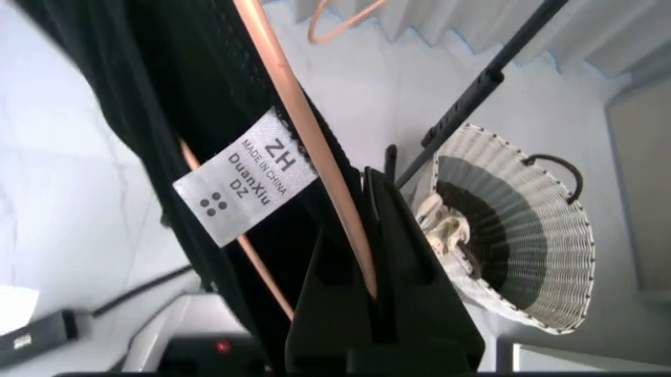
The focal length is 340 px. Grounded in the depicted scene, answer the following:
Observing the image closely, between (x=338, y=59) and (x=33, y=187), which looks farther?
(x=338, y=59)

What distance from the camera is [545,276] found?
845mm

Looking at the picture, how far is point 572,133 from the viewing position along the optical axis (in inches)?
53.45

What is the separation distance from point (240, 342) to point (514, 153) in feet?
2.592

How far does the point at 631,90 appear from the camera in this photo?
1.345 metres

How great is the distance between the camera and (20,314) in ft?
3.202

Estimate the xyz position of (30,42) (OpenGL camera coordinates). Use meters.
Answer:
(-1.061, 0.515, -1.175)

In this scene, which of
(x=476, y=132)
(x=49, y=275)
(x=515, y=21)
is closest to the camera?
(x=476, y=132)

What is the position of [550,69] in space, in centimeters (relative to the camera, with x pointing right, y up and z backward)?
(91.6, 50.2, -140.9)

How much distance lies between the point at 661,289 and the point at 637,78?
2.816ft

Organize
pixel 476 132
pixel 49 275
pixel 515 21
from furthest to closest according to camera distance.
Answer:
pixel 515 21, pixel 49 275, pixel 476 132

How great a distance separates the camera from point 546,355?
3.040 ft

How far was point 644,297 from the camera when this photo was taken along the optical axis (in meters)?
1.201

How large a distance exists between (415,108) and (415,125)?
71 mm

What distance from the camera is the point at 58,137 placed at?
3.622 feet

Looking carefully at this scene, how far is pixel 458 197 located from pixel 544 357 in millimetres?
500

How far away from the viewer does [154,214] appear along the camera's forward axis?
107.9cm

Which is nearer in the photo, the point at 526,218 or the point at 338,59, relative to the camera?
the point at 526,218

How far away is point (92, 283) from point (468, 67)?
5.065 ft

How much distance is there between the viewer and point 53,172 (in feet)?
3.521

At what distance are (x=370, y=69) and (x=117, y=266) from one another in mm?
1115

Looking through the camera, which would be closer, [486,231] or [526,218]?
[526,218]

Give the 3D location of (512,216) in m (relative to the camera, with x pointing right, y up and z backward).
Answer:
(0.517, -0.079, -0.972)
